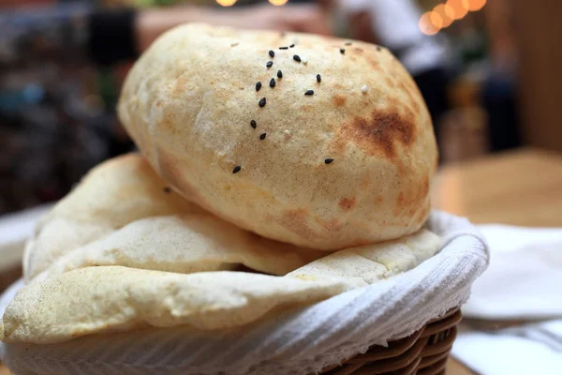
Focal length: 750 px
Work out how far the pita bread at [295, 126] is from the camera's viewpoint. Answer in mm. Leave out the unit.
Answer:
297
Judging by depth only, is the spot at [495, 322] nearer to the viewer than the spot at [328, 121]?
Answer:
no
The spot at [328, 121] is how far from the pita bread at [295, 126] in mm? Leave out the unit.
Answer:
14
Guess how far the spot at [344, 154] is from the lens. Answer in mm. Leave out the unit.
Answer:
296
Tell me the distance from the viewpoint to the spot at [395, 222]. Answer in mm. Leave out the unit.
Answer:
306
